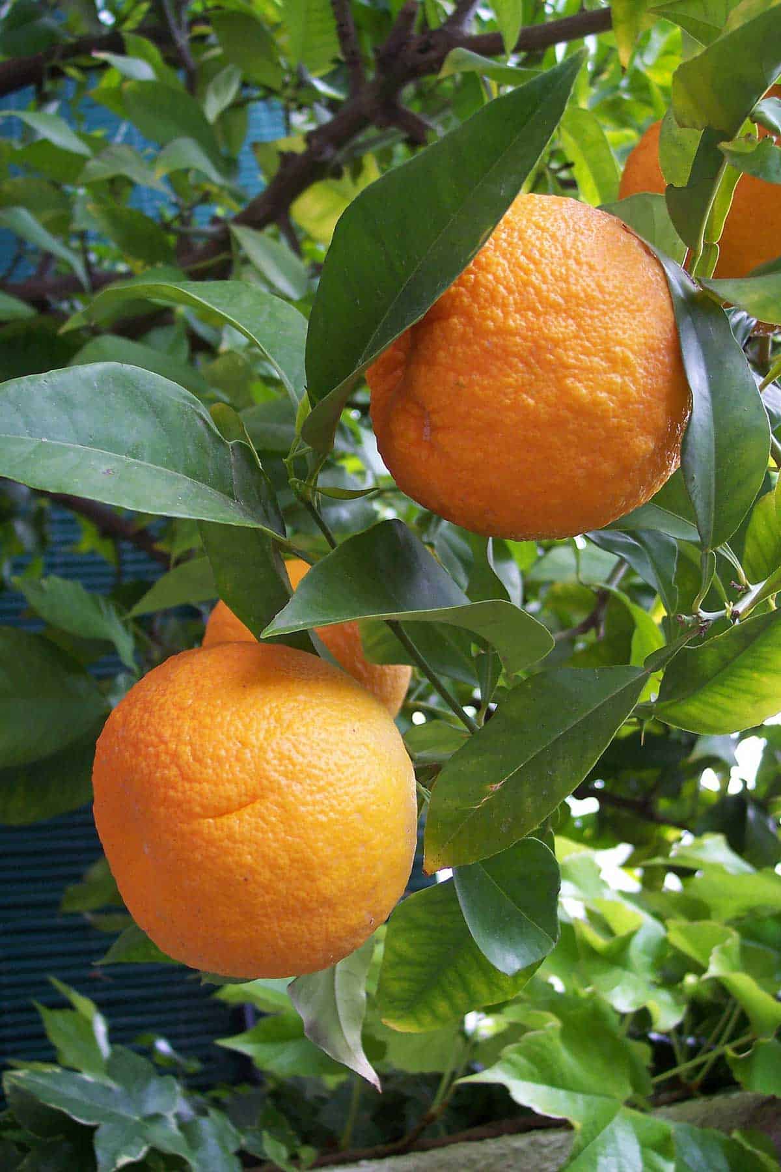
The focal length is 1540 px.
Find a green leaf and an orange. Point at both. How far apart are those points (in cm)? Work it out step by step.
Green leaf: pixel (419, 244), depth ≈ 32.6 cm
Orange: pixel (537, 380), depth ≈ 33.0 cm
Offset in the image plane ≈ 3.8 cm
Depth offset = 33.0 - 32.6 = 0.4 cm
Straight-line distance = sqrt(offset in the image plane^2 + depth offset^2) = sqrt(3.8^2 + 0.4^2) = 3.8 cm
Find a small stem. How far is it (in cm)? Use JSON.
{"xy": [432, 676], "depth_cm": 39.6}
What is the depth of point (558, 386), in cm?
33.0
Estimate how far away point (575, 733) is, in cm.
35.0
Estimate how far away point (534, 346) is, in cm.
33.2
